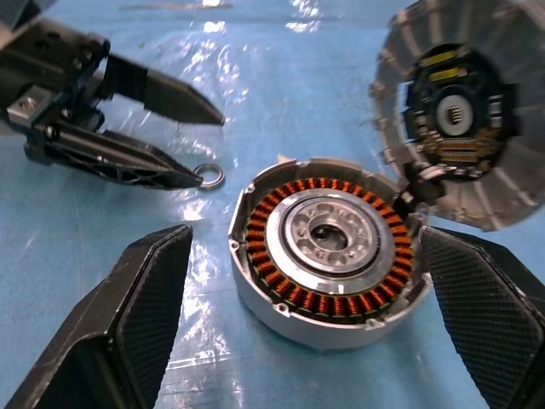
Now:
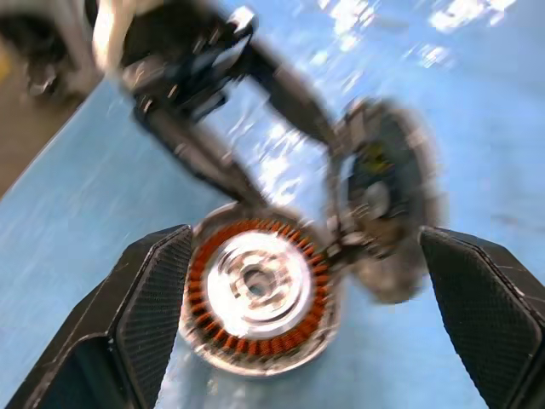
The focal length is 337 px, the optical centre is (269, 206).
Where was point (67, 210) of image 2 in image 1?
out of view
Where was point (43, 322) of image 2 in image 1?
out of view
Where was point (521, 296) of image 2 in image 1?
on the gripper
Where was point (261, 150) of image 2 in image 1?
hidden
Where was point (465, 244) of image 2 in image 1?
on the gripper
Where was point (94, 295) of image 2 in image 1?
on the gripper
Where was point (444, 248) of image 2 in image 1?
on the gripper
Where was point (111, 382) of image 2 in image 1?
on the gripper
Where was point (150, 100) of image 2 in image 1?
moved
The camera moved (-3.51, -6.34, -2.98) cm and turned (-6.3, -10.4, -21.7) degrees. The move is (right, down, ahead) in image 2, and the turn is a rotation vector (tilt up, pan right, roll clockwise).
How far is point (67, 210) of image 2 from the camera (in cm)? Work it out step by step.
In image 1: out of view, so can't triangulate
Depth by eye ≈ 22.5 cm
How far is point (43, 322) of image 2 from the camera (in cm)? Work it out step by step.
In image 1: out of view, so can't triangulate
Depth by eye ≈ 18.6 cm
